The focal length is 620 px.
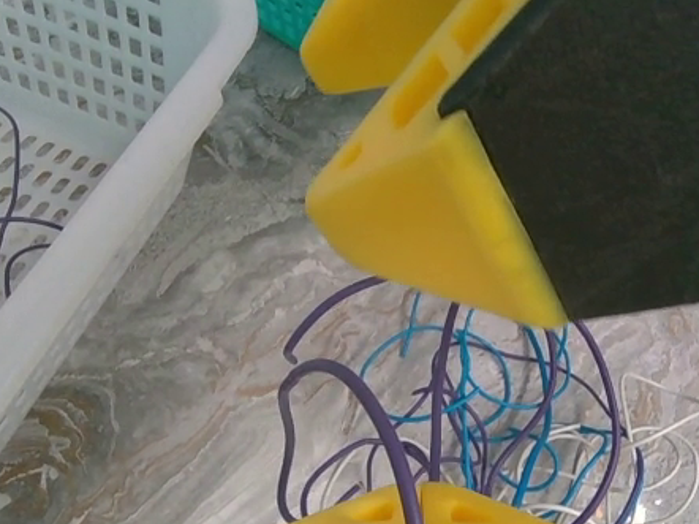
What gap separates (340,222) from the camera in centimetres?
9.2

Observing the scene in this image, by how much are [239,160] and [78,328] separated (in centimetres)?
11.8

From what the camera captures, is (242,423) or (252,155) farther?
(252,155)

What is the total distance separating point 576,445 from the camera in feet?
0.886

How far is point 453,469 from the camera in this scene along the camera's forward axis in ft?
0.855

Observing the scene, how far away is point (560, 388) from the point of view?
0.929 ft

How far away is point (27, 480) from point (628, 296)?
0.249 m

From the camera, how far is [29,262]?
0.951ft

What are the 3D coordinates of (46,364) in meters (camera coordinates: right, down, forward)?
(-0.121, 0.042, 0.259)

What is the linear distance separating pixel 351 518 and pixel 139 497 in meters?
0.200

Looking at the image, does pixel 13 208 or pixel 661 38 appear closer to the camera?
pixel 661 38

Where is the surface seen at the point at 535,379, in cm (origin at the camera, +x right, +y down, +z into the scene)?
(8.8, 5.5, 28.5)

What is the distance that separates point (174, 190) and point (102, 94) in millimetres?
55

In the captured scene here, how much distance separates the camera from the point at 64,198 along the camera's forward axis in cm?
30.8

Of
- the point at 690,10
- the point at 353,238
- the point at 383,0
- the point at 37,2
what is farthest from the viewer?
the point at 37,2

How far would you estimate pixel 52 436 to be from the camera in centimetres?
25.9

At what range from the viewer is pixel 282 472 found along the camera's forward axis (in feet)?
0.844

